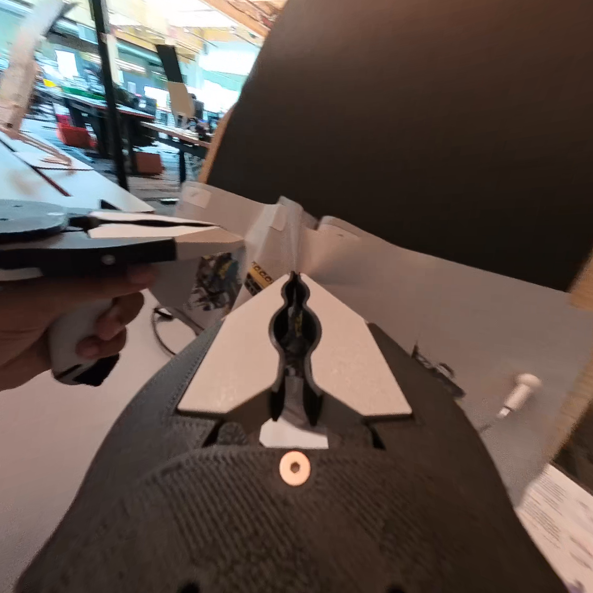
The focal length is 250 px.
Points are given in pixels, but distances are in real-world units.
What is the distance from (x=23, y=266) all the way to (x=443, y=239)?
228 mm

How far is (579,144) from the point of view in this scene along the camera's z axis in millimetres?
150

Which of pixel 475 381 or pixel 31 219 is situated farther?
pixel 475 381

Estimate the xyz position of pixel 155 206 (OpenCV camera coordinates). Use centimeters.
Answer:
(-163.0, -104.7, 288.2)

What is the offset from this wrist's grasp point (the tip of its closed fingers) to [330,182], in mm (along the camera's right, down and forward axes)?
(26, -74, 39)

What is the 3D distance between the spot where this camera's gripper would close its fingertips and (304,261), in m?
0.026

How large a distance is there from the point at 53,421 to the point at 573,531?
58.6cm

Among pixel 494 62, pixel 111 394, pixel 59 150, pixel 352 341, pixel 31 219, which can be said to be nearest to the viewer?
pixel 352 341

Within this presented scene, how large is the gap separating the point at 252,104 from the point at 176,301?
185 mm

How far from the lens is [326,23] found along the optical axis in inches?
8.04

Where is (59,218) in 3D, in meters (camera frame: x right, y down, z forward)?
(-0.128, -0.042, 0.135)

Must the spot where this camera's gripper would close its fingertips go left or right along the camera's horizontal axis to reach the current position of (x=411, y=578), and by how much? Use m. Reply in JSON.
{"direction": "right", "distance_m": 0.017}

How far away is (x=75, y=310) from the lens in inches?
6.12

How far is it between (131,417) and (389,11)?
0.302m

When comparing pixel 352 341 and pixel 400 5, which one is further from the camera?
pixel 400 5

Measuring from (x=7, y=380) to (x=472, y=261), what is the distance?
295mm

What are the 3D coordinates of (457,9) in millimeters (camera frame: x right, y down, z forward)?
(116, -206, 178)

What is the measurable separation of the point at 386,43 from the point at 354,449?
0.268m

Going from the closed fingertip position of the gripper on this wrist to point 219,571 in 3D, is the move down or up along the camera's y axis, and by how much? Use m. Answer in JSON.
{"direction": "down", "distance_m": 0.056}

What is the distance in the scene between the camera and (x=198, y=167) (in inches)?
126.91

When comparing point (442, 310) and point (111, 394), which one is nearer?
point (442, 310)

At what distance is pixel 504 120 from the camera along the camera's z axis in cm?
16.2

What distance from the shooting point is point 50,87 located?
157.20 inches

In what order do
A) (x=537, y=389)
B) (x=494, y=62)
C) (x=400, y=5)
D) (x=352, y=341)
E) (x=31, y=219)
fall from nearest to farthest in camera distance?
1. (x=352, y=341)
2. (x=31, y=219)
3. (x=537, y=389)
4. (x=494, y=62)
5. (x=400, y=5)

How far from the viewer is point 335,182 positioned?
19.0cm

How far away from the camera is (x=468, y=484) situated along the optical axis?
0.051 metres

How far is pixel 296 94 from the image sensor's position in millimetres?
206
